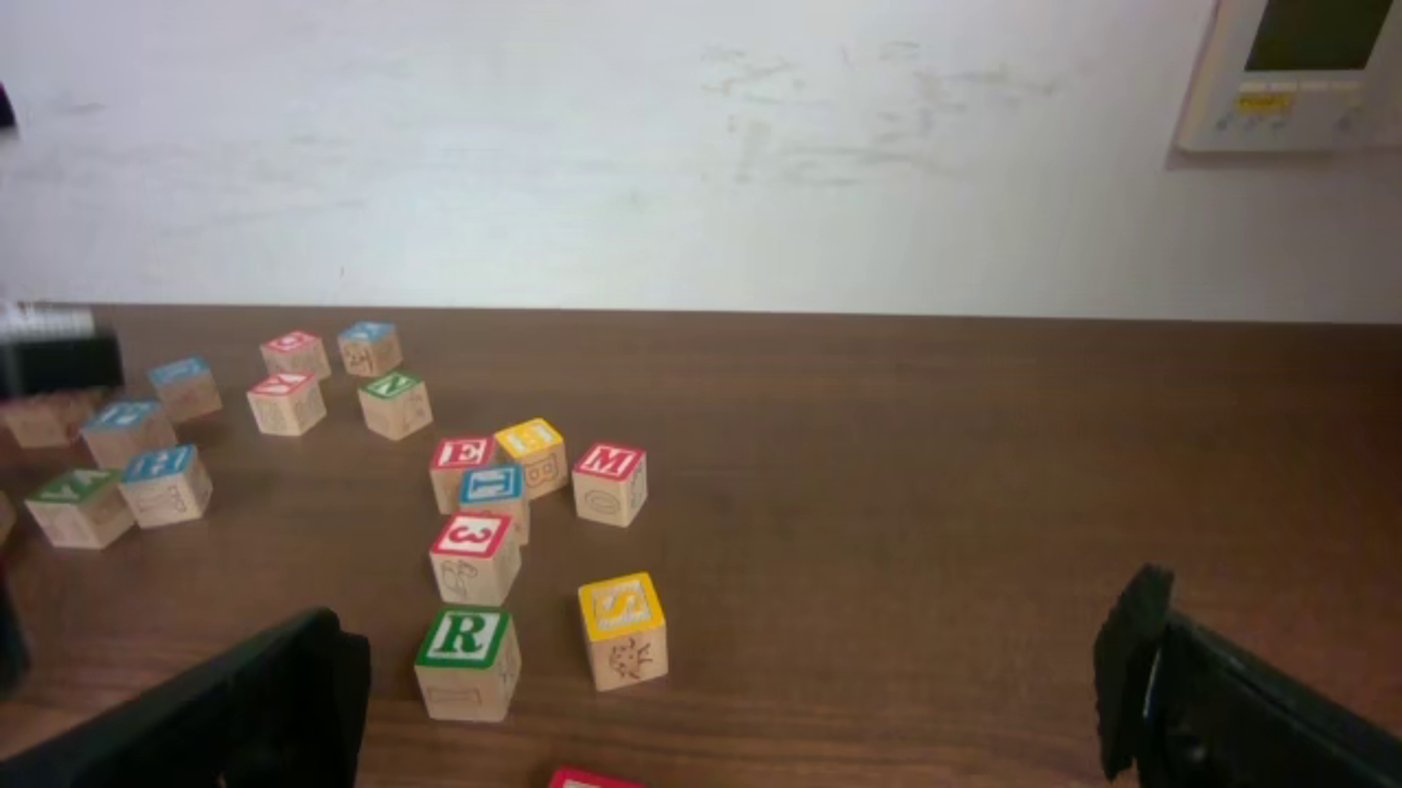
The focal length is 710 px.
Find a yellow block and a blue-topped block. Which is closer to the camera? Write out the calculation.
Yellow block: pixel (621, 605), depth ≈ 28.9 cm
Blue-topped block: pixel (158, 462), depth ≈ 37.9 cm
Depths: 28.9 < 37.9
Closer: yellow block
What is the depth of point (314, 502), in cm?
39.9
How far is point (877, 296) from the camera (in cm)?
61.2
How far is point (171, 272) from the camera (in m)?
0.647
